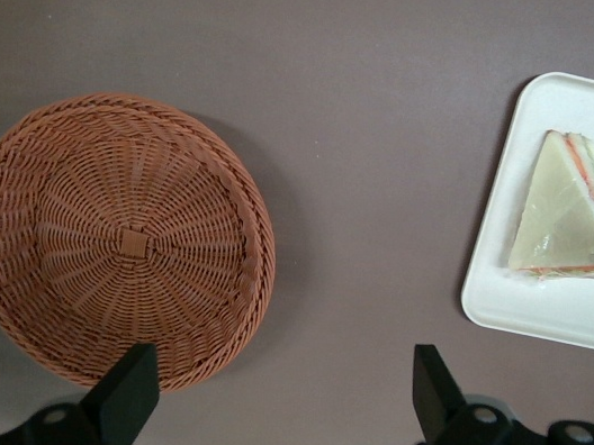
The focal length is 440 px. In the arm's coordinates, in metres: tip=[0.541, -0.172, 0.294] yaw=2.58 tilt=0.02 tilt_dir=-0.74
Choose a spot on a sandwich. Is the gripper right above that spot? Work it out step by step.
Sandwich: pixel (574, 233)
Spot straight below the gripper: (314, 215)
Gap right in the picture ≈ 0.229 m
Gap up in the picture ≈ -0.006 m
Picture right, in the arm's axes = (cos(yaw), sin(yaw)) = (cos(2.58), sin(2.58)) = (-0.846, 0.533)
Picture up, in the arm's axes = (-sin(yaw), cos(yaw)) = (-0.533, -0.846)
Move = gap right * picture right + gap up * picture up = 0.229 * (-0.846, 0.533) + (-0.006) * (-0.533, -0.846) = (-0.191, 0.127) m
Goal = tip + move = (0.541, -0.172) + (-0.191, 0.127) = (0.350, -0.045) m
Distance to move = sqrt((-0.191)^2 + 0.127^2) = 0.229 m
Lined up (within 0.02 m)? 0.229 >= 0.02, so no
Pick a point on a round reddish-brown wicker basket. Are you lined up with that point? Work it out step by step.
Round reddish-brown wicker basket: pixel (119, 233)
Spot straight below the gripper: (314, 215)
Gap right in the picture ≈ -0.199 m
Gap up in the picture ≈ -0.014 m
Picture right, in the arm's axes = (cos(yaw), sin(yaw)) = (cos(2.58), sin(2.58)) = (-0.846, 0.533)
Picture up, in the arm's axes = (-sin(yaw), cos(yaw)) = (-0.533, -0.846)
Move = gap right * picture right + gap up * picture up = -0.199 * (-0.846, 0.533) + (-0.014) * (-0.533, -0.846) = (0.176, -0.094) m
Goal = tip + move = (0.541, -0.172) + (0.176, -0.094) = (0.717, -0.266) m
Distance to move = sqrt(0.176^2 + (-0.094)^2) = 0.200 m
Lined up (within 0.02 m)? 0.200 >= 0.02, so no
